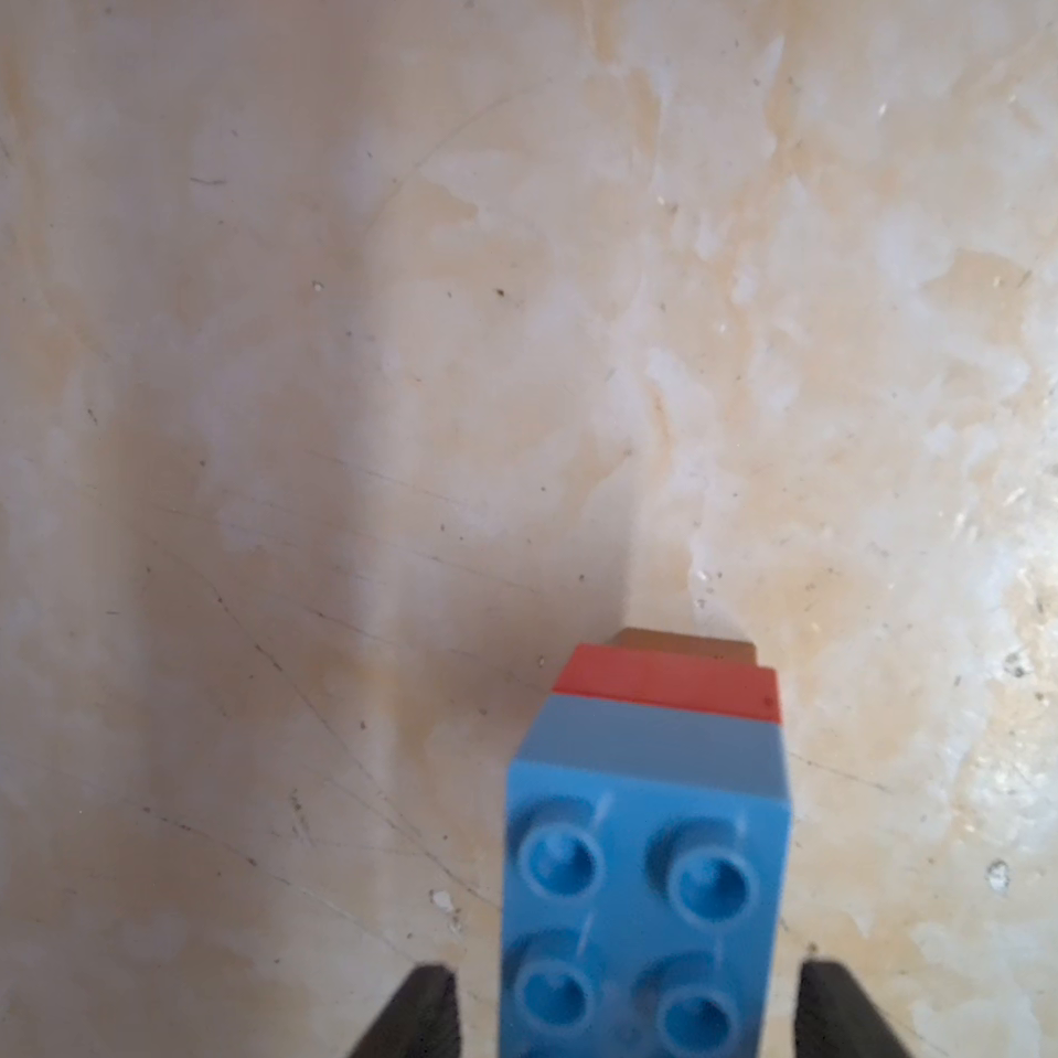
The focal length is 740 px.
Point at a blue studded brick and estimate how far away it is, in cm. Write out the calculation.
Pixel: (640, 902)
Edges: (501, 946), (771, 957)
Size in the image = sqrt((771 - 501)**2 + (957 - 946)**2) = 270 px
True size ~ 3.0 cm
Distance from the camera = focal length * true size / size in the image = 740 * 3.0 / 270 = 8.2 cm
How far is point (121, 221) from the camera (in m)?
0.174
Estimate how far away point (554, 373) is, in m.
0.167
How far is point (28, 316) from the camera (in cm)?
18.2
